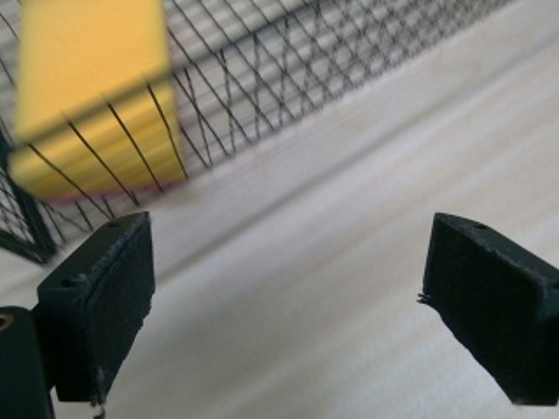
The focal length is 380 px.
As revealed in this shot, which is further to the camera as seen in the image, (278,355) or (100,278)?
(278,355)

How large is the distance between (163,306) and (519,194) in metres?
0.181

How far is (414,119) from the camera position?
0.677 feet

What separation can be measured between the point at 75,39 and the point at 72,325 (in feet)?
0.503

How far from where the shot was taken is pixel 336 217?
0.612 feet

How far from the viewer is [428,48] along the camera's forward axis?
22.2cm

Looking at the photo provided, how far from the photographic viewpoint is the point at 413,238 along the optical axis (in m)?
0.185

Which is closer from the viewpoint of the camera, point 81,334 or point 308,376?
point 81,334

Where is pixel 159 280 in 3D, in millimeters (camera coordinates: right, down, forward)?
(-56, 33, 174)

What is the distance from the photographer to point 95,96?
15.7cm

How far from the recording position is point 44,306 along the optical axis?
0.062 meters

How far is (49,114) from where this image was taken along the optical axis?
6.12 inches

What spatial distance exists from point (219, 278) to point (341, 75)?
0.129 m

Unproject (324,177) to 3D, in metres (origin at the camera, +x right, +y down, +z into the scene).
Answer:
(0.022, -0.016, 0.193)

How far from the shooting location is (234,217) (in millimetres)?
184

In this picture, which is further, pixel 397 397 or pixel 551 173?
pixel 551 173

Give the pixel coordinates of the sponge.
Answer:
(91, 105)

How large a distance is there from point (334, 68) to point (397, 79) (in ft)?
0.116
